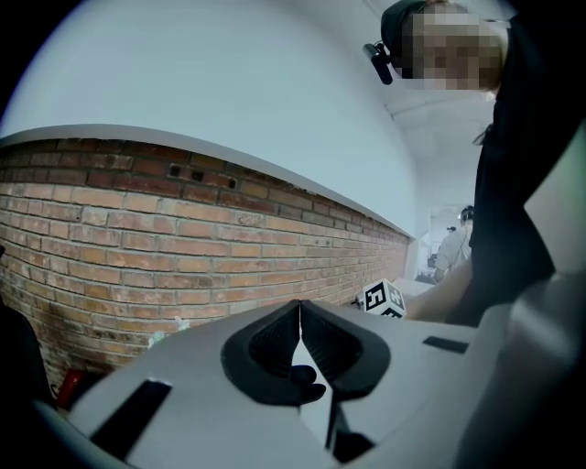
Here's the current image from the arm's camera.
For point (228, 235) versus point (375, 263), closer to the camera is point (228, 235).
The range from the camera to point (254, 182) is 50 centimeters.
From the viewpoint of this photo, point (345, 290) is 92 centimeters away.
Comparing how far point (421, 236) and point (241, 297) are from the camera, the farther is point (421, 236).
